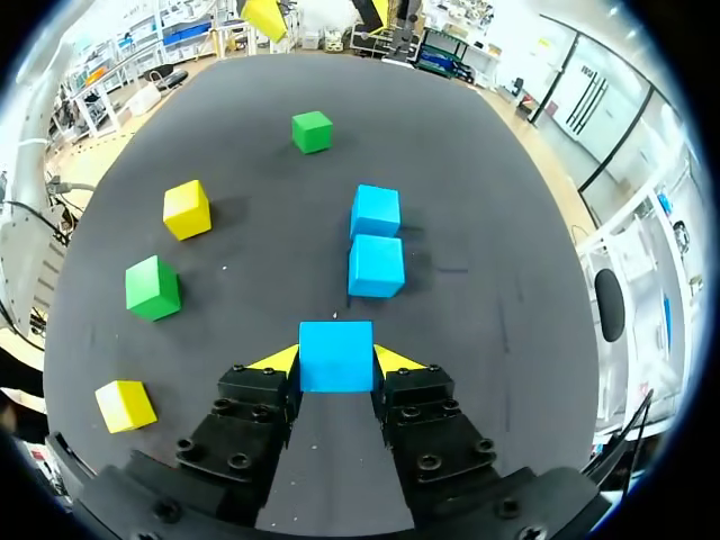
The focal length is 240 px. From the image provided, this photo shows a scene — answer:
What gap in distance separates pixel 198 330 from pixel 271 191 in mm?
123

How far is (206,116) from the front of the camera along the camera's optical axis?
0.770ft

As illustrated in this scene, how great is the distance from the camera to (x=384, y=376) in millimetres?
75

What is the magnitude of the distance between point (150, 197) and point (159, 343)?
14.6 centimetres

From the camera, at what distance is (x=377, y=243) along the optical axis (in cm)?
14.3

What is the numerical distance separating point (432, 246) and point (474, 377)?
4.26 inches

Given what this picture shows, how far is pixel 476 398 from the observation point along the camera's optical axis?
13.2cm

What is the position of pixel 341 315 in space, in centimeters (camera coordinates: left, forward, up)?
(0.2, 15.0, -3.4)

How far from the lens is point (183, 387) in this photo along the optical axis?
11.2cm

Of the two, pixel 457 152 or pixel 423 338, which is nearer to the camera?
pixel 423 338

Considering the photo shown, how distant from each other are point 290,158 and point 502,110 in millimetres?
3939

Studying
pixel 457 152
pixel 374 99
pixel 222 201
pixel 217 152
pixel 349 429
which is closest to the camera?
pixel 349 429

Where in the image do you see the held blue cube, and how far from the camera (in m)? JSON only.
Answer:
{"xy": [335, 350], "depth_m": 0.091}

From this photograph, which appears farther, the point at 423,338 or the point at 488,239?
the point at 488,239

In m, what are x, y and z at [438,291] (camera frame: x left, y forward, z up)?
(-0.069, 0.166, -0.022)

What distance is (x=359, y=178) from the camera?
0.206m

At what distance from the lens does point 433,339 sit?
0.492ft

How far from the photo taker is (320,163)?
20.8 centimetres
